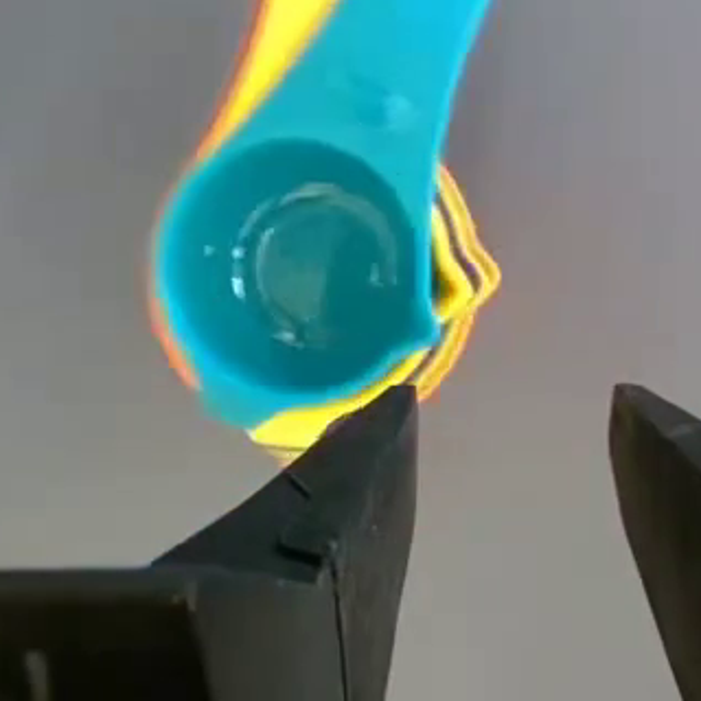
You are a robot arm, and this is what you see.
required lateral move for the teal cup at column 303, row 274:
left
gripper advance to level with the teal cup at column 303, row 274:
8.7 centimetres
